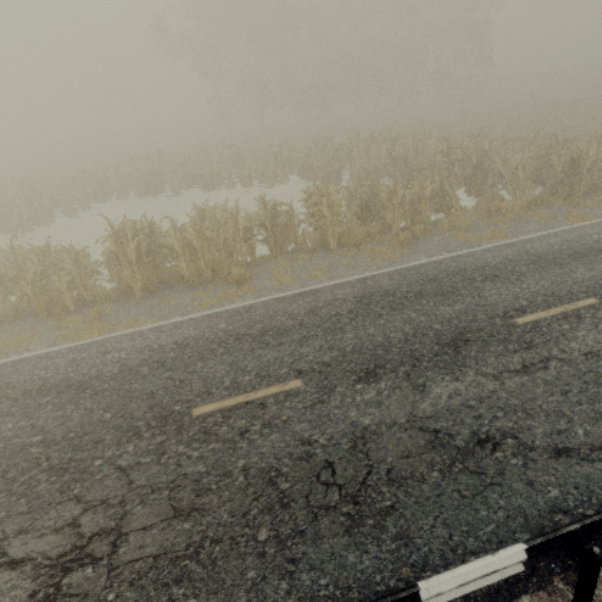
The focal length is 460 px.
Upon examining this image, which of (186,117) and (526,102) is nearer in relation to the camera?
(526,102)

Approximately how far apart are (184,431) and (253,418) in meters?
1.02

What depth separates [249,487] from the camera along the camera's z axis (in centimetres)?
577

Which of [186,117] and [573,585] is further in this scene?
[186,117]

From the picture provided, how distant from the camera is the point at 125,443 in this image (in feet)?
22.2

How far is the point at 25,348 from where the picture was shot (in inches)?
408

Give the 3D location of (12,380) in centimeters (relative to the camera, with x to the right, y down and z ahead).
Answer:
(-548, 149, 885)

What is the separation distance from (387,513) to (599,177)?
15086 millimetres

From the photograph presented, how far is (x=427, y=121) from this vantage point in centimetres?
3310

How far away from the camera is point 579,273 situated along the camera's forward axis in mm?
9641

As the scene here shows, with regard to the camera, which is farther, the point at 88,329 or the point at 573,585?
the point at 88,329

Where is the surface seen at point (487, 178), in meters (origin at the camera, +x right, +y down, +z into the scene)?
(6.72, -4.40, 16.36)

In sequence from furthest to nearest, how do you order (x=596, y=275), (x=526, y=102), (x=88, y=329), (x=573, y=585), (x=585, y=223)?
(x=526, y=102) > (x=585, y=223) > (x=88, y=329) > (x=596, y=275) > (x=573, y=585)

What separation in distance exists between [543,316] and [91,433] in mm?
7902

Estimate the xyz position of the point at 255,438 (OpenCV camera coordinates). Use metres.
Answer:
(-0.64, 1.93, 6.50)

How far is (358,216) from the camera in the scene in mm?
15684

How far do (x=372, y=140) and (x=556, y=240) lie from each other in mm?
13590

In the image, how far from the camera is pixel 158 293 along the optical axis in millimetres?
12200

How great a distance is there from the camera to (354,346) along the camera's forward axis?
824cm

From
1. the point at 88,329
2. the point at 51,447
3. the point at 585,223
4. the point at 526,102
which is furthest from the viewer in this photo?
the point at 526,102
